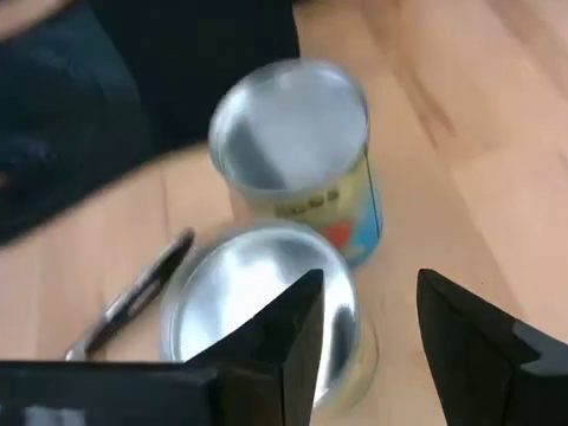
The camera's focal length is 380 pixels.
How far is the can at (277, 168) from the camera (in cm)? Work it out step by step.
Physical size ≈ 5.9 cm
Edges: (224, 176), (368, 157)
Apparent size = sqrt((368 - 224)^2 + (176 - 157)^2) = 145 px
Distance from the camera = focal length * physical size / apparent size = 380 * 5.9 / 145 = 15.5 cm
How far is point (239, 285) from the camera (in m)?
0.136
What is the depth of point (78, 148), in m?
0.289
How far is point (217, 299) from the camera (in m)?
0.135
